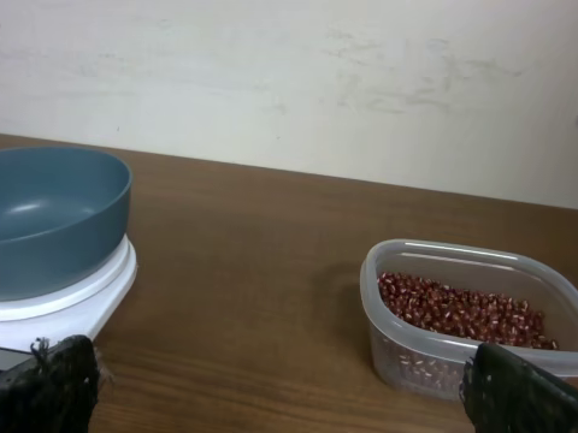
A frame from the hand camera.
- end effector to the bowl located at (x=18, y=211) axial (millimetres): 261
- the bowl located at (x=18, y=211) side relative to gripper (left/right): left
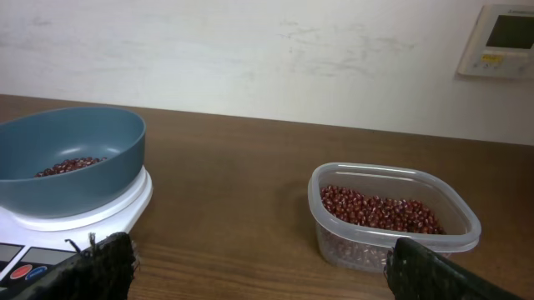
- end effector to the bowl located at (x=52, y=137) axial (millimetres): 250
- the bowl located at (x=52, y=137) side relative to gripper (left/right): left
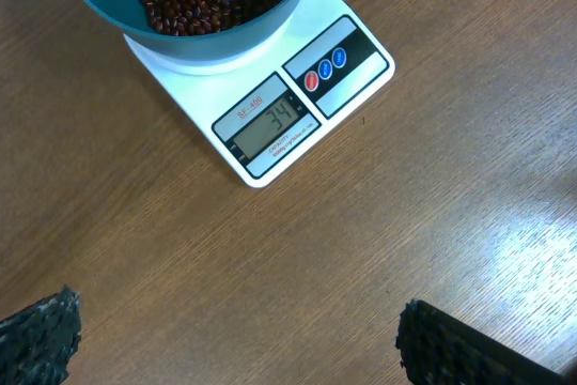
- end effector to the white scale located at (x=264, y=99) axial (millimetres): 204
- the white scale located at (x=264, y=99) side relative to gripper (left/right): right
